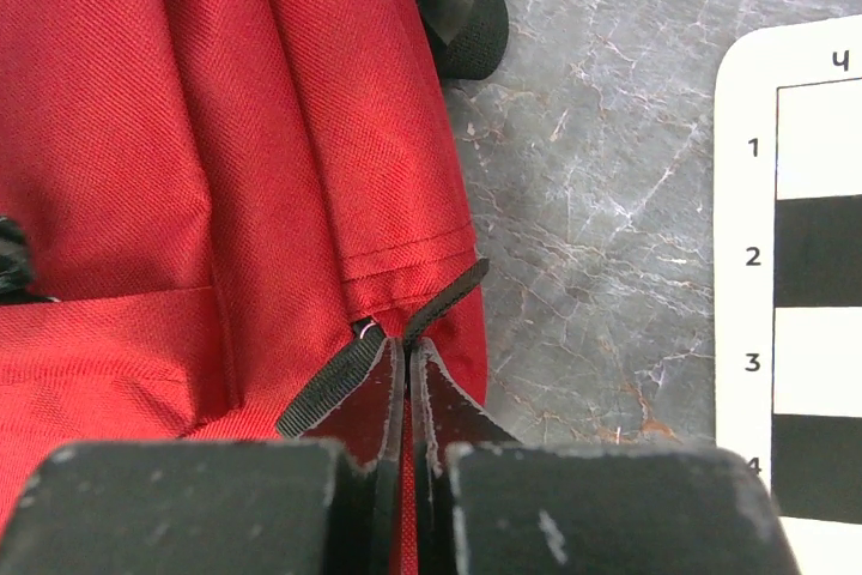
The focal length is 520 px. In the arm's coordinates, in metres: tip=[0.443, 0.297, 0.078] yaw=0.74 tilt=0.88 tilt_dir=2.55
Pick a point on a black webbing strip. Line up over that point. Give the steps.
Black webbing strip: at (449, 295)
Going straight down, the gripper lands at: (455, 323)
Error right in the picture ≈ 0.013 m
Error up in the picture ≈ 0.015 m
Picture right, in the arm's axes = (cos(yaw), sin(yaw)) = (cos(0.74), sin(0.74)) = (0.738, 0.674)
Picture up, in the arm's axes = (-sin(yaw), cos(yaw)) = (-0.674, 0.738)
Move = error right × picture right + error up × picture up = 0.013 × (0.738, 0.674) + 0.015 × (-0.674, 0.738) = (-0.001, 0.020) m
New position = tip + move = (0.443, 0.297) + (-0.001, 0.020) = (0.442, 0.317) m
Distance to move = √((-0.001)² + 0.020²) = 0.02002 m
Lined up to begin with (within 0.02 m)? 0.02002 ≥ 0.02, so no
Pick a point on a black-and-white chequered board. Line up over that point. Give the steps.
Black-and-white chequered board: at (826, 253)
Going straight down, the gripper lands at: (455, 323)
Error right in the picture ≈ 0.127 m
Error up in the picture ≈ 0.028 m
Picture right, in the arm's axes = (cos(yaw), sin(yaw)) = (cos(0.74), sin(0.74)) = (0.738, 0.674)
Picture up, in the arm's axes = (-sin(yaw), cos(yaw)) = (-0.674, 0.738)
Move = error right × picture right + error up × picture up = 0.127 × (0.738, 0.674) + 0.028 × (-0.674, 0.738) = (0.075, 0.106) m
New position = tip + move = (0.443, 0.297) + (0.075, 0.106) = (0.518, 0.403) m
Distance to move = √(0.075² + 0.106²) = 0.130 m
Lined up to begin with (within 0.02 m)? 0.130 ≥ 0.02, so no
